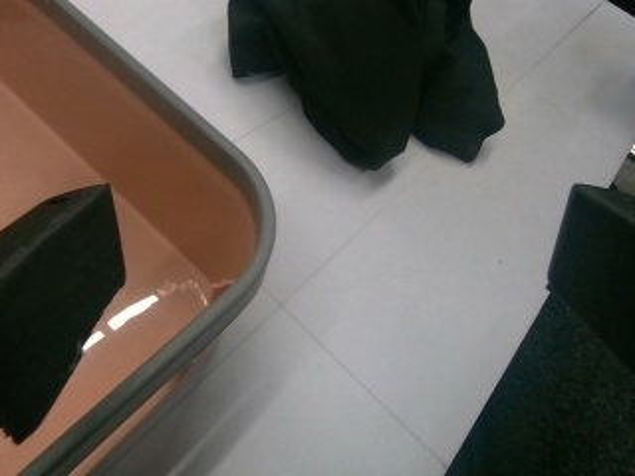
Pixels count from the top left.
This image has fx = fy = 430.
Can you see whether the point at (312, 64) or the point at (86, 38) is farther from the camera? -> point at (312, 64)
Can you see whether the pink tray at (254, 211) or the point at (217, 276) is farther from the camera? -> point at (217, 276)
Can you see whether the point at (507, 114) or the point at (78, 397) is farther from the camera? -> point at (507, 114)
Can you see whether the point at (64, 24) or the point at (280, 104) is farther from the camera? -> point at (280, 104)
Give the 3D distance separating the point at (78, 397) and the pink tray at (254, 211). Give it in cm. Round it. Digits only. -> 11
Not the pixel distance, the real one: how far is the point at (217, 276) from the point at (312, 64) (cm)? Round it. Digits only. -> 13
